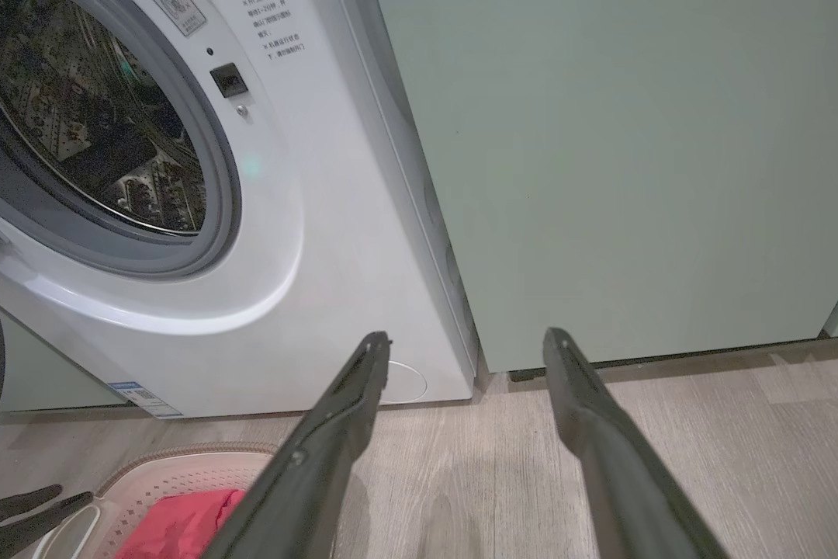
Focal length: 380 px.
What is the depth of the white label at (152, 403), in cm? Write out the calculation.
Real span ≈ 10.6 cm
Endpoints: (119, 382), (171, 416)
Span in pixels = √((171 - 119)² + (416 - 382)²) = 62 px
Distance from the camera = focal length · real span / span in pixels = 380 · 10.6 / 62 = 65.0 cm
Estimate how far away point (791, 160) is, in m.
0.311
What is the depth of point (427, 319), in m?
0.447
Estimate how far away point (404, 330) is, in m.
0.464
